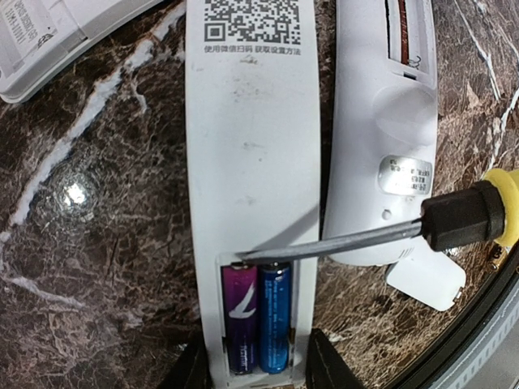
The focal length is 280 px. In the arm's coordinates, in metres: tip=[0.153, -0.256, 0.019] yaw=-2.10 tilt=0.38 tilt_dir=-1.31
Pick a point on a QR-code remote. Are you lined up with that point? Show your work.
QR-code remote: at (233, 20)
Going straight down, the gripper lands at: (259, 343)
Offset right in the image ≈ -0.008 m
Offset up in the image ≈ 0.103 m
Image right, in the arm's axes = (cos(yaw), sin(yaw)) = (cos(-2.10), sin(-2.10)) = (-0.505, -0.863)
Image up, in the arm's axes = (-sin(yaw), cos(yaw)) = (0.863, -0.505)
Move = offset right × image right + offset up × image up = -0.008 × (-0.505, -0.863) + 0.103 × (0.863, -0.505) = (0.093, -0.045) m
Goal = tip + move = (0.153, -0.256) + (0.093, -0.045) = (0.246, -0.301) m
Length of the move = √(0.093² + (-0.045)²) = 0.103 m
Lined up (within 0.02 m)? 0.103 ≥ 0.02, so no
